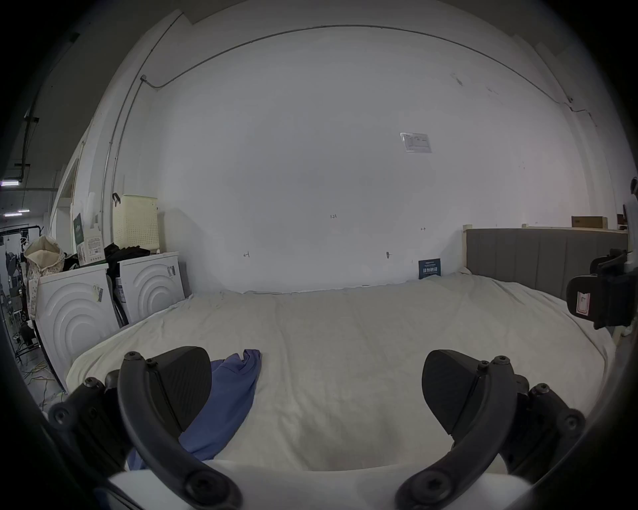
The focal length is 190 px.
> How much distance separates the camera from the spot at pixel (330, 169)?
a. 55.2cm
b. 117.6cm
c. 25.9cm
b. 117.6cm
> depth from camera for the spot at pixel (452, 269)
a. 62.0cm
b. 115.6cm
b. 115.6cm
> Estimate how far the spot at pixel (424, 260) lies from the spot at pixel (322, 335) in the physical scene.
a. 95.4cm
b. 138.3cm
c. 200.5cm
a. 95.4cm
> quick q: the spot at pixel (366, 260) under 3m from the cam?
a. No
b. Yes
b. Yes
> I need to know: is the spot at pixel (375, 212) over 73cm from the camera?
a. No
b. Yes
b. Yes
